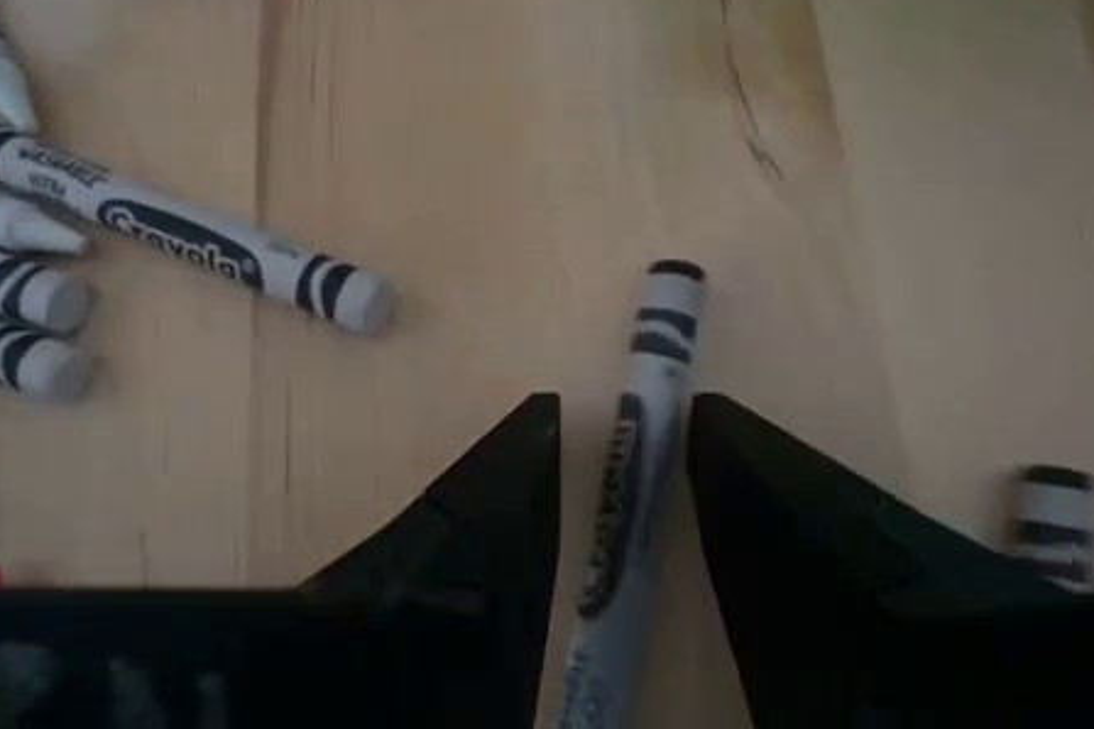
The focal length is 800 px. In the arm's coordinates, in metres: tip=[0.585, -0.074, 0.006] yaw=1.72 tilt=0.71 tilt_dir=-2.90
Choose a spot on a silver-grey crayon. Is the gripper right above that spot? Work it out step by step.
Silver-grey crayon: pixel (622, 458)
Going straight down, the gripper lands at: (641, 433)
Offset right in the picture ≈ -0.002 m
Offset up in the picture ≈ -0.005 m
Picture right, in the arm's axes = (cos(yaw), sin(yaw)) = (cos(1.72), sin(1.72)) = (-0.149, 0.989)
Picture up, in the arm's axes = (-sin(yaw), cos(yaw)) = (-0.989, -0.149)
Move = offset right * picture right + offset up * picture up = -0.002 * (-0.149, 0.989) + (-0.005) * (-0.989, -0.149) = (0.005, -0.001) m
Goal = tip + move = (0.585, -0.074) + (0.005, -0.001) = (0.590, -0.075) m
Length of the move = sqrt(0.005^2 + (-0.001)^2) = 0.005 m
Lined up (within 0.02 m)? 0.005 < 0.02, so yes
